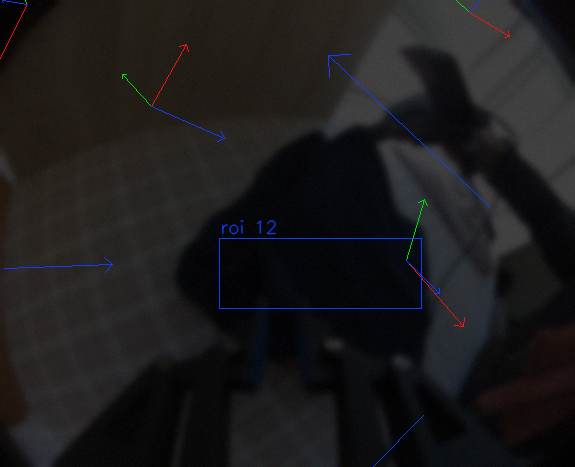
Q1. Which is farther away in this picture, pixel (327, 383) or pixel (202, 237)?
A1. Pixel (202, 237).

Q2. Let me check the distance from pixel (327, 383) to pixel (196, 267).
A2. 16.7 centimetres.

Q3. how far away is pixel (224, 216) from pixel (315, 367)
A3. 18.8 centimetres.

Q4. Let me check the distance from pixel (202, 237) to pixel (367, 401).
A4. 19.6 centimetres.

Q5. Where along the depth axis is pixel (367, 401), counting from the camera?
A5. 4.6 centimetres.

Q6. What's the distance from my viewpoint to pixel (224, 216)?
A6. 22.4 centimetres.

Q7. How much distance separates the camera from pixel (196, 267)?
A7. 19.5 centimetres.

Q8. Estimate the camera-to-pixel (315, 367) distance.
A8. 6.6 centimetres.

